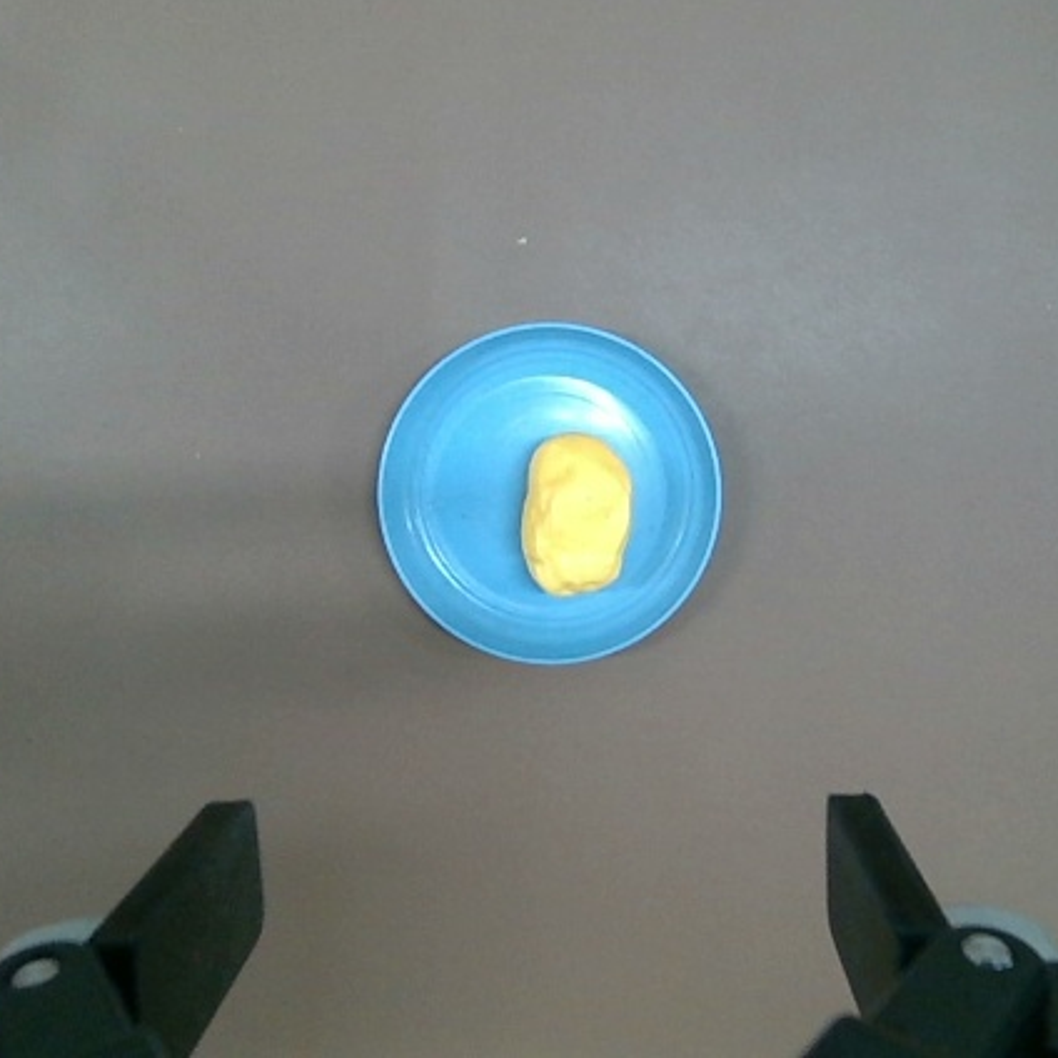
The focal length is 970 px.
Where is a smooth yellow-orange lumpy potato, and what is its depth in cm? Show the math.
Position in the image: (577, 507)
Endpoints: (576, 435), (576, 592)
Size in the image = 592 − 435 = 157 px
Physical size ≈ 8.9 cm
Depth = focal length × physical size / size in the image = 970 × 8.9 / 157 = 55.0 cm
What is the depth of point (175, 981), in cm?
11.9
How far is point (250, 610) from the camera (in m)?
0.59
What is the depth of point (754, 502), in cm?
58.2
